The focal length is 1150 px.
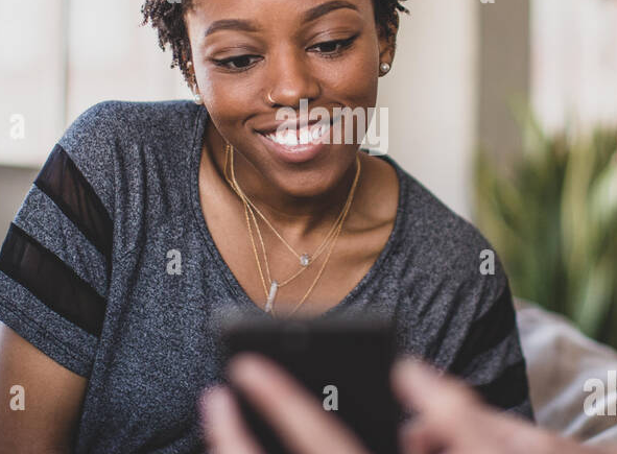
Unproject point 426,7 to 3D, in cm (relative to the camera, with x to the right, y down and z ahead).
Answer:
(39, -72, 373)

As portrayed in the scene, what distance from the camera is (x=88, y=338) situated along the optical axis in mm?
1199

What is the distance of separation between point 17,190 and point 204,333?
164 centimetres

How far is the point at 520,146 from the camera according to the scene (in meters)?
3.85

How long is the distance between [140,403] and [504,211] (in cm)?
229

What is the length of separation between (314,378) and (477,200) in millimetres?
3006

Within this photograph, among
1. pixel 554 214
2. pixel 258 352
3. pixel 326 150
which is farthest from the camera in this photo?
pixel 554 214

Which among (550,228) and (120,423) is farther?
(550,228)

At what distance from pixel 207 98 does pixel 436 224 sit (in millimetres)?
325

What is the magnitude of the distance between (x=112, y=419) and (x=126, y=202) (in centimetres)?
23

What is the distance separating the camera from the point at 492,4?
376 cm

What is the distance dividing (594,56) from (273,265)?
3.24 m

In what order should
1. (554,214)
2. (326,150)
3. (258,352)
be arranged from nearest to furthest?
(258,352) → (326,150) → (554,214)

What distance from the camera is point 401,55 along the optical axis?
145 inches

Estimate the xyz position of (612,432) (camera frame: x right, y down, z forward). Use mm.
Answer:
(446, 301, 1693)

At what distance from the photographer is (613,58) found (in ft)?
14.3

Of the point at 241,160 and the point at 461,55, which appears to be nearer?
the point at 241,160

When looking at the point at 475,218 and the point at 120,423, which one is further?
the point at 475,218

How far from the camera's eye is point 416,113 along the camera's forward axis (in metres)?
3.73

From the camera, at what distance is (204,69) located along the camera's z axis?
1.22 meters

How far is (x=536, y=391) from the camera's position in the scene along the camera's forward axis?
6.25 feet

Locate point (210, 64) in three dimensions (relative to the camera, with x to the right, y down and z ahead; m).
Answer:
(-0.10, -0.17, 1.21)

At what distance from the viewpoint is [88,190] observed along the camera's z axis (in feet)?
4.09
